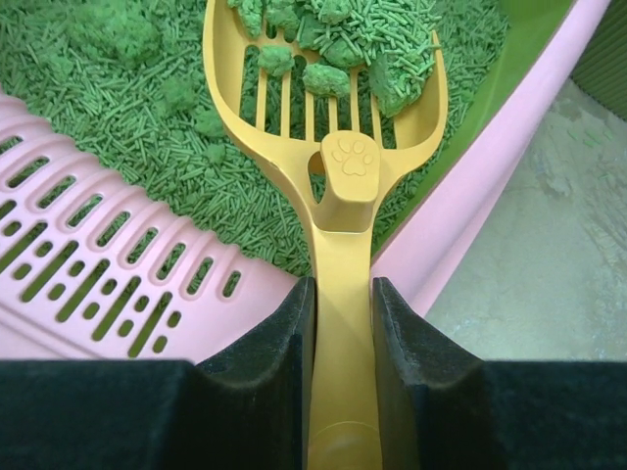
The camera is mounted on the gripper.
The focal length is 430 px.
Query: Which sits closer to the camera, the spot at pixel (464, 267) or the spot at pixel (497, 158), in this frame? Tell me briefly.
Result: The spot at pixel (497, 158) sits closer.
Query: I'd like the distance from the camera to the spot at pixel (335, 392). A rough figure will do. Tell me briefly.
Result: About 5 inches from the camera.
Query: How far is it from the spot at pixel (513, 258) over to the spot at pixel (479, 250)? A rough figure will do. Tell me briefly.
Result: Close to 1 inch.
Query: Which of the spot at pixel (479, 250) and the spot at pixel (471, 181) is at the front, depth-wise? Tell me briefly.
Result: I'd say the spot at pixel (471, 181).
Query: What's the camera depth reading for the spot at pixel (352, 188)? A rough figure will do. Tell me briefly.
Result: Close to 5 inches.
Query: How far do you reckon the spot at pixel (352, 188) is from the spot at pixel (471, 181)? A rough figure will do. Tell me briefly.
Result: roughly 2 inches
